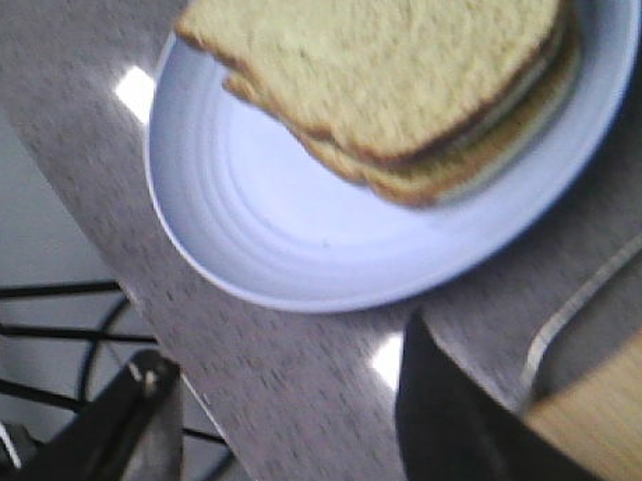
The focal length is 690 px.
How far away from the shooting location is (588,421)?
0.223 metres

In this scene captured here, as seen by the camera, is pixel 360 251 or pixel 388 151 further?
pixel 360 251

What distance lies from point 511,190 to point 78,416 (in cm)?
20.4

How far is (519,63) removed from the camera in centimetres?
23.3

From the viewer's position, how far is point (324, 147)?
0.964 feet

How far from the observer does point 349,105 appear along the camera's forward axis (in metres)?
0.252

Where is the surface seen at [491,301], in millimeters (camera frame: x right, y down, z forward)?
(64, 23, 265)

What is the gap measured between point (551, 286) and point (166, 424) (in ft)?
0.614

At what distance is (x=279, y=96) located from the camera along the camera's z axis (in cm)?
26.4

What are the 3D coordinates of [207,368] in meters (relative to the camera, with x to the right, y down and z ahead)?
(-0.053, 0.060, 0.320)

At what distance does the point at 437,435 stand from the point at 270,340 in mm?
222

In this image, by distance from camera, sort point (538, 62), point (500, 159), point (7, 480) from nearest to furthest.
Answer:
point (7, 480) < point (538, 62) < point (500, 159)

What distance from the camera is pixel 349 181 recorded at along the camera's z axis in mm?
307

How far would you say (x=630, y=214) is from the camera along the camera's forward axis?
250 mm

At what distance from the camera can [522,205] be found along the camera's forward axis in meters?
0.247

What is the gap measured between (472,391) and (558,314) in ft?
0.549

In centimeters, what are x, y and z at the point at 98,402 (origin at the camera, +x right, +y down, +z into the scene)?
(-3.0, 2.2, 9.2)

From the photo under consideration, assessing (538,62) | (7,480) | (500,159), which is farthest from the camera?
(500,159)

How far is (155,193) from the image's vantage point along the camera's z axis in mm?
327

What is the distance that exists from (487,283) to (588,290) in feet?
0.116

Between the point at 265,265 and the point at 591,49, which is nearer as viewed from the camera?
the point at 591,49

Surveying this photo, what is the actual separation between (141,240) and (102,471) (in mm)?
301

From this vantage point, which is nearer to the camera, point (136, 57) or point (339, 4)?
point (339, 4)
